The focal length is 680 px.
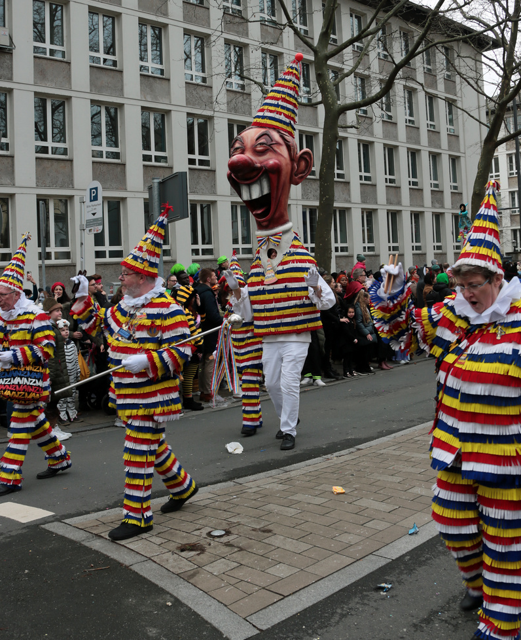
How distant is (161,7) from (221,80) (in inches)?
119

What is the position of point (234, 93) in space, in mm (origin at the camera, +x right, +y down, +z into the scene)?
(-930, -8152, 24585)

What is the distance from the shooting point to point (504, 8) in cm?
1583

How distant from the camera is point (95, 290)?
10.1 m

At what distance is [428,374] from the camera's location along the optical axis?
12738 mm

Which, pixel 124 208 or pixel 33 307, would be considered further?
pixel 124 208

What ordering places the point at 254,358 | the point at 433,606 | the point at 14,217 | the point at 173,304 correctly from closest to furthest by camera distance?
the point at 433,606 → the point at 173,304 → the point at 254,358 → the point at 14,217

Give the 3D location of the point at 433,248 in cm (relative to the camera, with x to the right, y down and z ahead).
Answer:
(849, -351, 3347)

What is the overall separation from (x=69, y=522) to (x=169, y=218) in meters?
4.86

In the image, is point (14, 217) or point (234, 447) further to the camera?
point (14, 217)

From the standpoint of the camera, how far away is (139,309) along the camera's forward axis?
4.93m

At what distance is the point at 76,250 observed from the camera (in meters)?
20.6

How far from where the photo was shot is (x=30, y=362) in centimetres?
623

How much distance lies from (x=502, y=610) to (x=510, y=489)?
542 mm

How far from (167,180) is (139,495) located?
5752 mm

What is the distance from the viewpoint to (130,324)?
4.95m

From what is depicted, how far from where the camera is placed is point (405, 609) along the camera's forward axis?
137 inches

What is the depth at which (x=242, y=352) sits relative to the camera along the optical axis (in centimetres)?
810

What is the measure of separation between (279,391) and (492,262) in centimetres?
467

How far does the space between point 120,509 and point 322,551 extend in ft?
6.16

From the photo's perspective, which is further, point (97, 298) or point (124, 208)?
point (124, 208)

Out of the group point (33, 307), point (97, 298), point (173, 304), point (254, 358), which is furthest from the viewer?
point (97, 298)

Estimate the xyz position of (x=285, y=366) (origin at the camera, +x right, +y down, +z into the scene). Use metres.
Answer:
(0.26, 0.50, 7.34)
